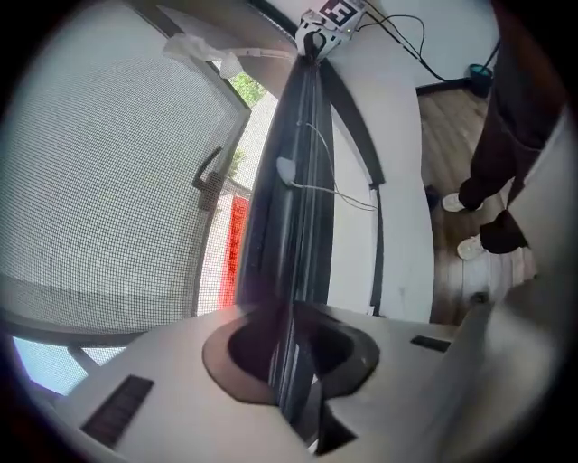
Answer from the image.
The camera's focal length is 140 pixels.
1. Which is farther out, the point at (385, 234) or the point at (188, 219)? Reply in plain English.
Of the pair the point at (385, 234) and the point at (188, 219), the one farther out is the point at (385, 234).
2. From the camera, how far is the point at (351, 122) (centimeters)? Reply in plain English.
The image puts the point at (351, 122) at a depth of 49.4 cm.
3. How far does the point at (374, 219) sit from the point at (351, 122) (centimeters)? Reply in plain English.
The vector from the point at (351, 122) to the point at (374, 219) has a length of 59.8 cm.
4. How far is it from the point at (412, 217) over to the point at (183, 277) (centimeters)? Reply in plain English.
From the point at (412, 217) to the point at (183, 277) it is 114.7 cm.
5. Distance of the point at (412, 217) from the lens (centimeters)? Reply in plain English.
The point at (412, 217) is at a depth of 69.0 cm.
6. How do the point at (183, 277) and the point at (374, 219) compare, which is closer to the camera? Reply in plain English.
Between the point at (183, 277) and the point at (374, 219), the lens is nearest to the point at (183, 277).
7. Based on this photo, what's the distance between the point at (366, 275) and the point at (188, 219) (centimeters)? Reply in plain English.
Straight-line distance, the point at (366, 275) to the point at (188, 219): 84.5 cm.
